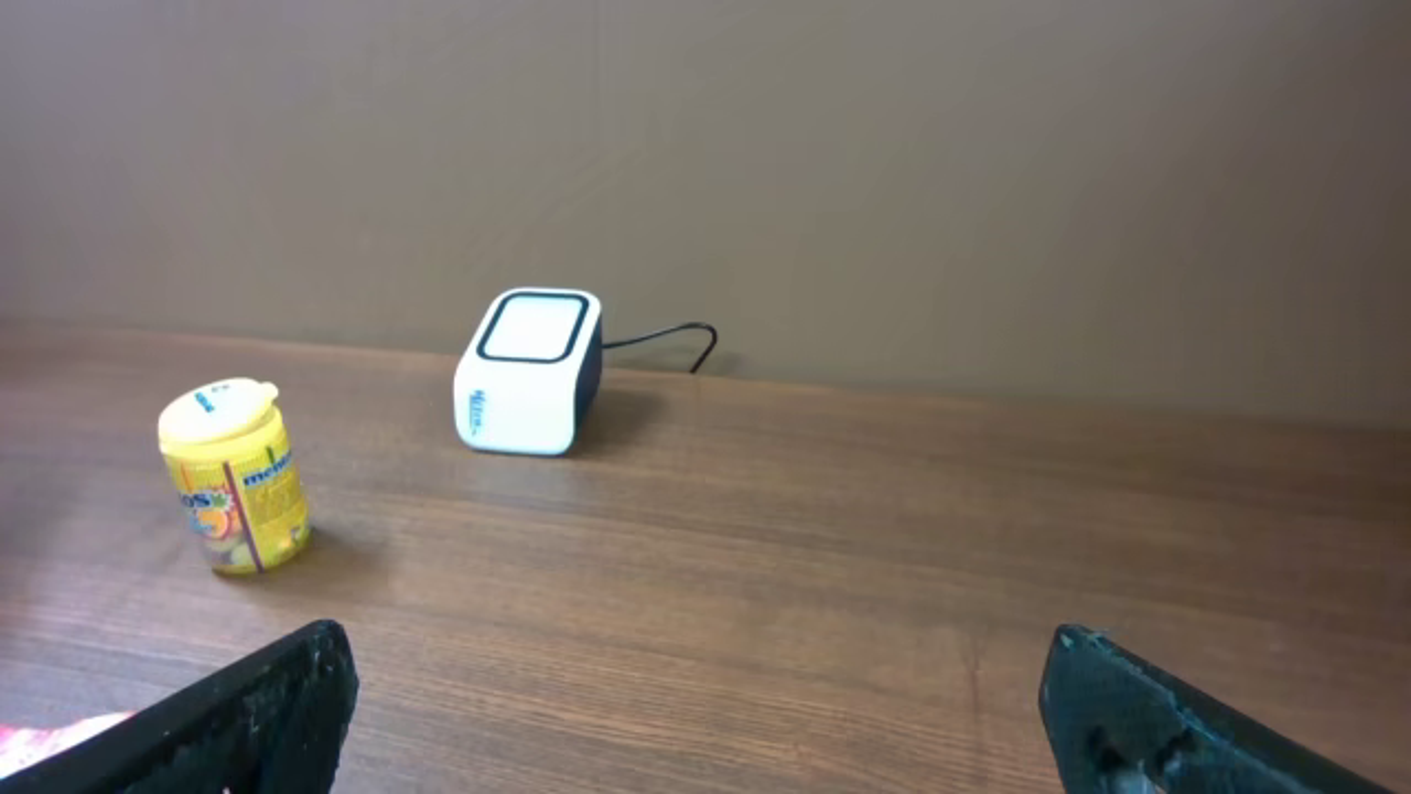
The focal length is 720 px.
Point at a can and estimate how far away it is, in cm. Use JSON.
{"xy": [223, 437], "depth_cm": 36.2}
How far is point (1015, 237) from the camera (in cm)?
56.7
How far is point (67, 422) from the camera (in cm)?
56.2
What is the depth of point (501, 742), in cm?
30.1
